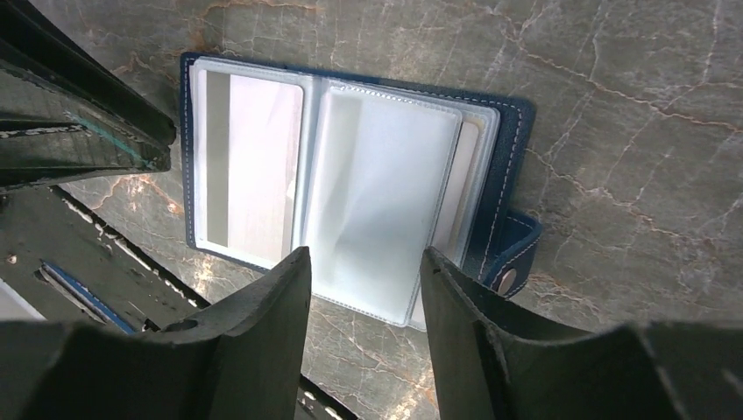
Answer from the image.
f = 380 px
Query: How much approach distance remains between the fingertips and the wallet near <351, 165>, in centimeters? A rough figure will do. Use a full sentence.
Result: Moving straight along its axis, the tool tip reaches the level of the wallet near <351, 165> after 3 cm.
